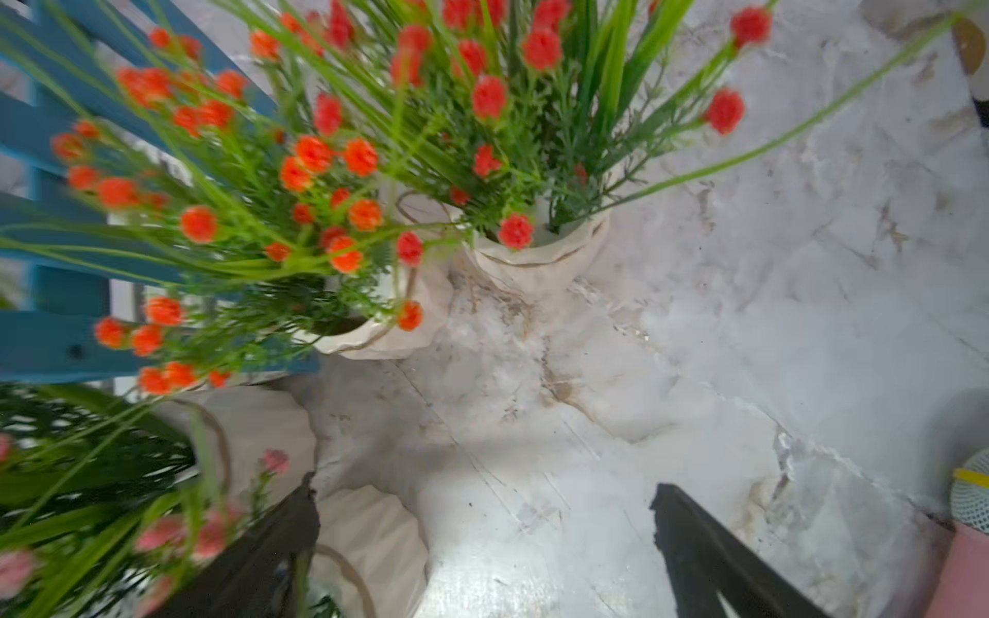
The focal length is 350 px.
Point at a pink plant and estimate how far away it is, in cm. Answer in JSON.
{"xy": [166, 533], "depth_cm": 10.9}
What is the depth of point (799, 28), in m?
0.241
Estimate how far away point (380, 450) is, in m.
0.244
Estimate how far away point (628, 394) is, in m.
0.224
